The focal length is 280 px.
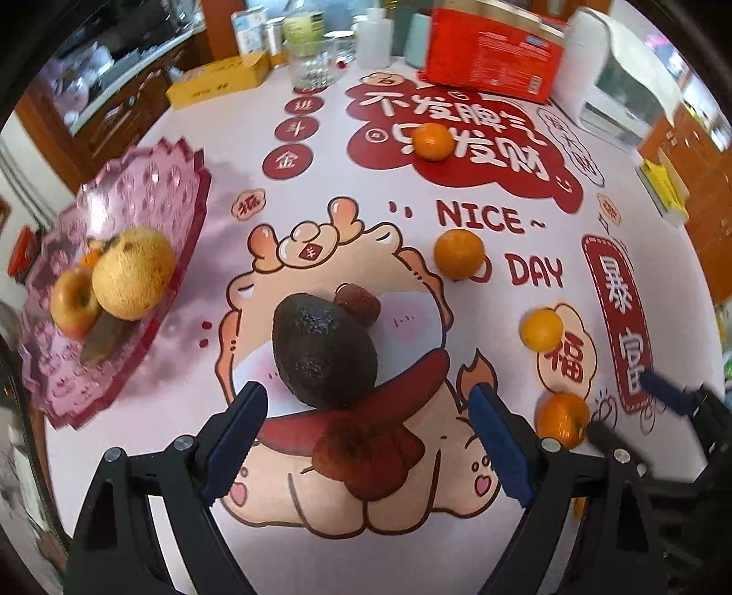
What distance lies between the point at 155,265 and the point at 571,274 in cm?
34.8

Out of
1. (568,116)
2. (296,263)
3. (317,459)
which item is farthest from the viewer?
(568,116)

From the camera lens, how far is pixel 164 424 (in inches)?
6.49

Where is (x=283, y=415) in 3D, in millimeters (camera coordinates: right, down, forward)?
(-54, 70, 174)

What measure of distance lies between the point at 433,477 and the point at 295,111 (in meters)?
0.42

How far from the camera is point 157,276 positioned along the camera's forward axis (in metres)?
0.14

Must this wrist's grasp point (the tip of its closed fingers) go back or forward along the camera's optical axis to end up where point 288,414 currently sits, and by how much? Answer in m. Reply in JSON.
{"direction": "forward", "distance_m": 0.044}

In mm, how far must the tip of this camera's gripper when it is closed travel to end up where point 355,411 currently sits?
57

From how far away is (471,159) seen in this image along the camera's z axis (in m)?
0.27

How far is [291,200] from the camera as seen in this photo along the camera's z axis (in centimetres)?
23.8

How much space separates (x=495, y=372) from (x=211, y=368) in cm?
21.0

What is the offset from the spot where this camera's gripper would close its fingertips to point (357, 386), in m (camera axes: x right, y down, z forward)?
(-0.003, 0.006, 0.018)

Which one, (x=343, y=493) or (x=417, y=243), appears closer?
(x=343, y=493)

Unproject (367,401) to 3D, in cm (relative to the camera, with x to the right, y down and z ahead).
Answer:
(0.2, 6.0, 18.0)

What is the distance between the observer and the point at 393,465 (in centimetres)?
16.5

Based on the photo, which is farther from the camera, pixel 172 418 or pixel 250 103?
pixel 250 103

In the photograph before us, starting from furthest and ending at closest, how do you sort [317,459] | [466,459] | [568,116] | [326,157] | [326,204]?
[568,116] > [326,157] > [326,204] > [466,459] > [317,459]

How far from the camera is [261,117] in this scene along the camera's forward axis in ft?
0.97

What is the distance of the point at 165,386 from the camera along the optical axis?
17.5 centimetres

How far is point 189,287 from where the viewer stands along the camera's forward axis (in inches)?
8.08

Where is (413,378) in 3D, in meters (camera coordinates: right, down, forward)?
(0.034, 0.046, 0.186)

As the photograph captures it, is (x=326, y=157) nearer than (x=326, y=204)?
No

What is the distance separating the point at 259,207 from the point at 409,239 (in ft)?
0.46

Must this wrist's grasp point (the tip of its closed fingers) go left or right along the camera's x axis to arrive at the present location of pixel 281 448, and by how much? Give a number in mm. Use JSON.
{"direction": "left", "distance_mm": 55}

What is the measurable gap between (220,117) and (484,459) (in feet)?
1.66

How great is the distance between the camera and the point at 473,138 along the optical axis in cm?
28.9

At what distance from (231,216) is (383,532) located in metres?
0.29
